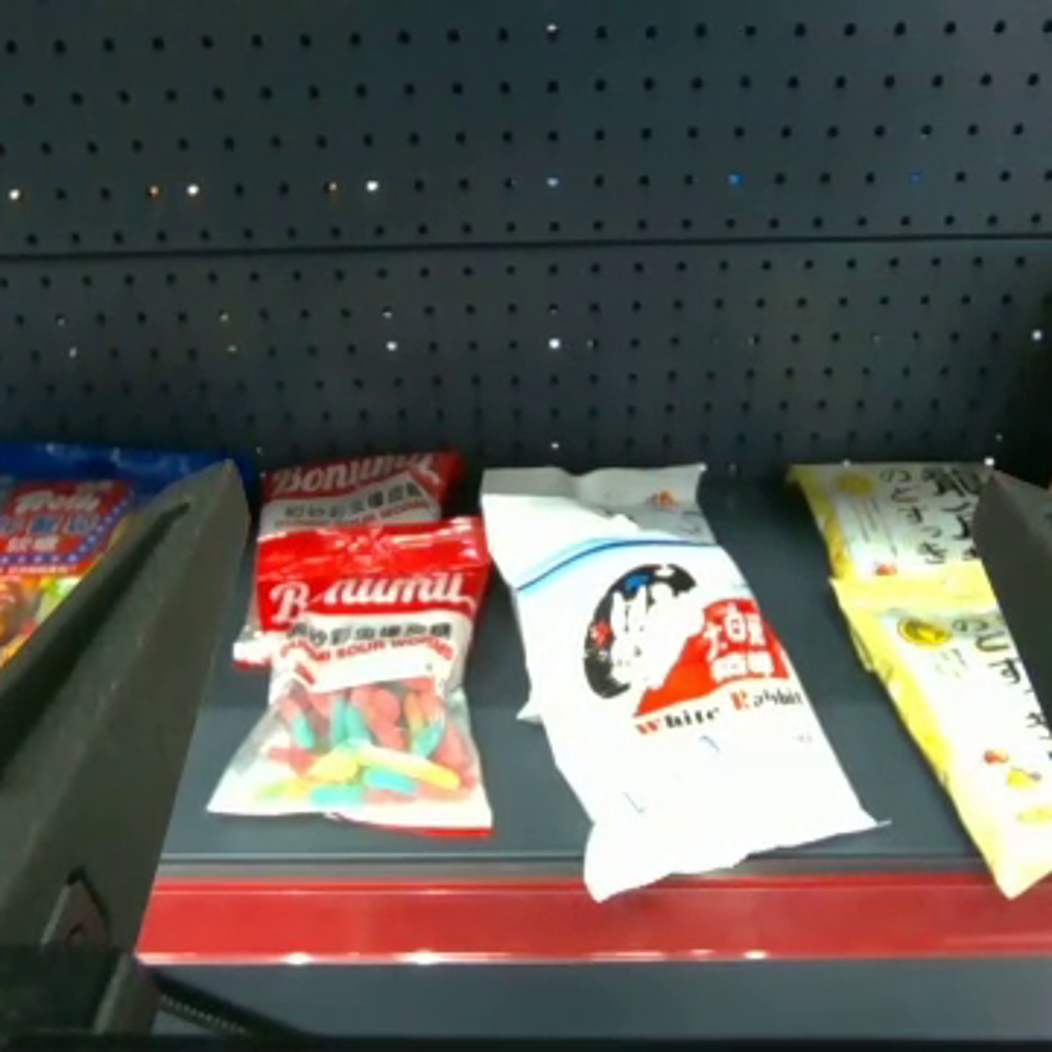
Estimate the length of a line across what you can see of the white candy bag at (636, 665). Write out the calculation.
Physical span ≈ 12.3 cm
Edges: (527, 707), (762, 618)
Apparent span = √((762 − 527)² + (707 − 618)²) = 251 px
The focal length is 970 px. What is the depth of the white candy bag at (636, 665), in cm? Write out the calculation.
Distance = focal length × physical span / apparent span = 970 × 12.3 / 251 = 47.5 cm
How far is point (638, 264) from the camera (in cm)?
56.3
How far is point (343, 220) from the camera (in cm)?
54.4
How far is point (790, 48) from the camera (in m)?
0.491
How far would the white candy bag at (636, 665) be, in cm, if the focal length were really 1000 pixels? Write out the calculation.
Distance = focal length × physical span / apparent span = 1000 × 12.3 / 251 = 49.0 cm
